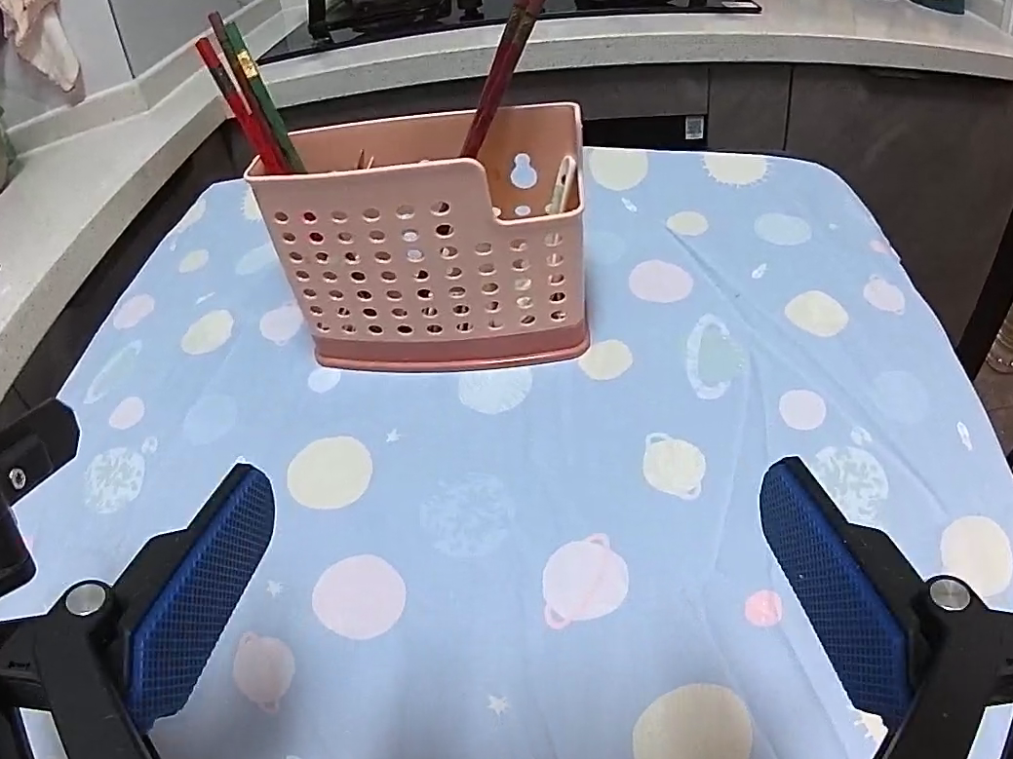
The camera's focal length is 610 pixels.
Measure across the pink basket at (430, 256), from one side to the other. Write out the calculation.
True size: about 15.8 cm
Opposite edges: (410, 117), (433, 370)
Size in pixels = sqrt((433 - 410)^2 + (370 - 117)^2) = 254 px
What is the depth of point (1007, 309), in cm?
100.4
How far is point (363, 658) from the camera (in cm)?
24.3
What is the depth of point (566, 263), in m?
0.339
